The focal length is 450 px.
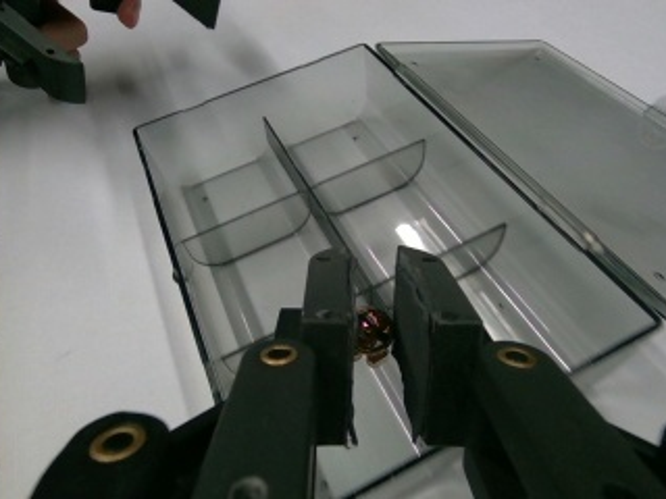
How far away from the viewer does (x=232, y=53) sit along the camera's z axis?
32.9 cm

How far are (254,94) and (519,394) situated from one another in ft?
0.646

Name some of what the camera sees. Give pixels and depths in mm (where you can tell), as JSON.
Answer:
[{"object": "box", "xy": [198, 196], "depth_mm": 240}, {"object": "lid", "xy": [562, 134], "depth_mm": 239}, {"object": "small dark red bead", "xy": [371, 335]}]

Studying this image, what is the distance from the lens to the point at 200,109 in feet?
0.701

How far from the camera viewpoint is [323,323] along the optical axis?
72mm

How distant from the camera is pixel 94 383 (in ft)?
0.608

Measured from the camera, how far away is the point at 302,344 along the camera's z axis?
0.072m

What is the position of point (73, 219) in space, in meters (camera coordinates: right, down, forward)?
(-0.142, -0.017, 0.245)

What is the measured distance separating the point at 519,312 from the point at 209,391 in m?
0.126

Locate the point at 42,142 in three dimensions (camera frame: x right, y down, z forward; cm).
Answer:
(-19.1, -7.1, 29.3)

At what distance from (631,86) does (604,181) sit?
81mm

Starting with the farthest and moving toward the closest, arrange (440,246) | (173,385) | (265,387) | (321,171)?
(321,171) → (440,246) → (173,385) → (265,387)

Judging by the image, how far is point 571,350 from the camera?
16.6 centimetres

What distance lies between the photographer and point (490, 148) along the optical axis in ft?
0.570

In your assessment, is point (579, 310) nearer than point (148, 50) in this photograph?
Yes

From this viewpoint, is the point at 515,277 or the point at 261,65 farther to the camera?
the point at 261,65

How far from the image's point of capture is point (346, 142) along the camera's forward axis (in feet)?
0.830

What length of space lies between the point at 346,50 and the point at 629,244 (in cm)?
15.8
